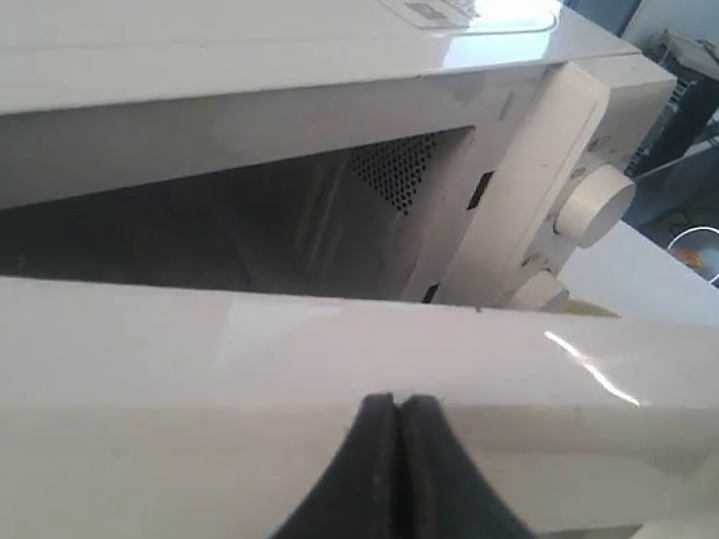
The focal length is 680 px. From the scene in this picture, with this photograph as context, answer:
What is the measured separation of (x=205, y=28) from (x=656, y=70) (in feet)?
0.803

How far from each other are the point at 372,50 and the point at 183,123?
3.45 inches

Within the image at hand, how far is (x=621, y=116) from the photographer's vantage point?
1.082 ft

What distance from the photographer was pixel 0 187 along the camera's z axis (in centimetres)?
16.9

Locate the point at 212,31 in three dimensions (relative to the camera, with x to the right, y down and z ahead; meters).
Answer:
(-0.047, -0.076, 0.222)

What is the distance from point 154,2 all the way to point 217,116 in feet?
0.183

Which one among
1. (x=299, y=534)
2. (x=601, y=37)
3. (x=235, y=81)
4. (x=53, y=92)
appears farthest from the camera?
(x=601, y=37)

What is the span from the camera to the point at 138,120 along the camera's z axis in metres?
0.182

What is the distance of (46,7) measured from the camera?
0.200 metres

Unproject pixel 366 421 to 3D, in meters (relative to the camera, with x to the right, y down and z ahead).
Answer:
(0.001, 0.023, 0.103)

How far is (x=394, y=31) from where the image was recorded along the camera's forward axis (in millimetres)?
271

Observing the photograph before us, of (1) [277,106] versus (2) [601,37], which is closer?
(1) [277,106]

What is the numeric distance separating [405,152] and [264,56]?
0.140 meters

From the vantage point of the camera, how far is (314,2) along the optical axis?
269 mm

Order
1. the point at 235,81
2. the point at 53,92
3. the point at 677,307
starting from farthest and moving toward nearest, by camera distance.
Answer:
the point at 677,307, the point at 235,81, the point at 53,92

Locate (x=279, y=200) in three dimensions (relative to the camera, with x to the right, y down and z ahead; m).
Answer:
(-0.049, -0.043, 0.429)

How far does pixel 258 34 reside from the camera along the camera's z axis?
23.1 centimetres

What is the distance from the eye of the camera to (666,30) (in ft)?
9.095

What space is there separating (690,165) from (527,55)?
352.1 cm

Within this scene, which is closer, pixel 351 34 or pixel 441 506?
pixel 441 506

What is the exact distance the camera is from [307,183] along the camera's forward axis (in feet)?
1.342

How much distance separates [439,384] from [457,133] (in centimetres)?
20.9

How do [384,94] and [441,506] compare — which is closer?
[441,506]
